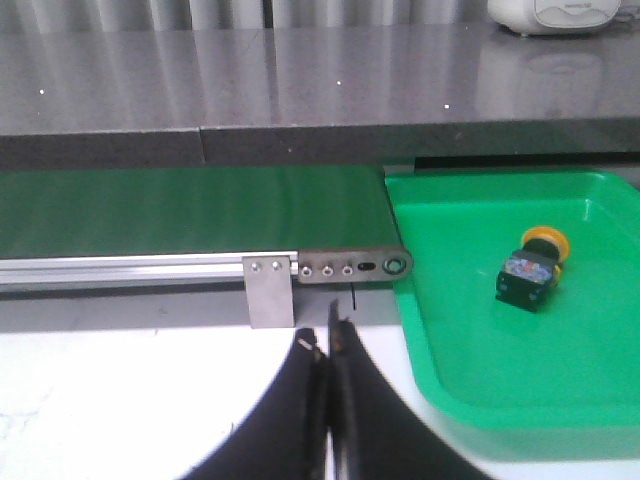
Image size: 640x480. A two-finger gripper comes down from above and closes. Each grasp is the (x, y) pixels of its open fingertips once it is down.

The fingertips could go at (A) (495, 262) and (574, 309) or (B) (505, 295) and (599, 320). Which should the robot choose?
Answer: A

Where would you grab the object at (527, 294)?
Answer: [[499, 264], [571, 287]]

